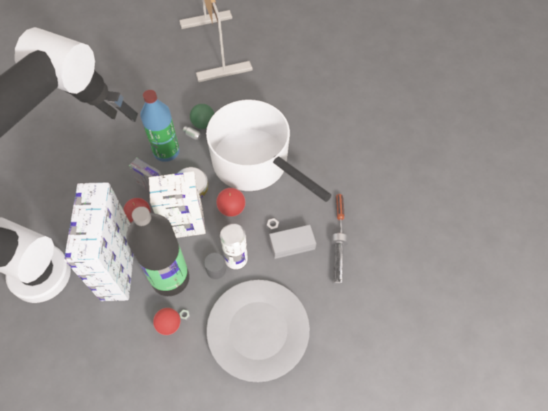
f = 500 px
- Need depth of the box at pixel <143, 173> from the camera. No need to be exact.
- The camera is separated from the box at pixel <143, 173> by 119cm.
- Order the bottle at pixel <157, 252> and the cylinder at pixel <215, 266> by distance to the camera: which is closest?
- Of the bottle at pixel <157, 252> and the cylinder at pixel <215, 266>, the shallower in depth is the bottle.
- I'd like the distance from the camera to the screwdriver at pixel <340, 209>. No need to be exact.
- The distance between the lens and the screwdriver at pixel <340, 209> is 123cm.
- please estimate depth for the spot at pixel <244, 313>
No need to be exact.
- From the viewpoint of this photo, the spot at pixel <244, 313> is 112cm away.
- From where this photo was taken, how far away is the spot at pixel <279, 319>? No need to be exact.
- The distance between the lens and the spot at pixel <279, 319> is 111cm.
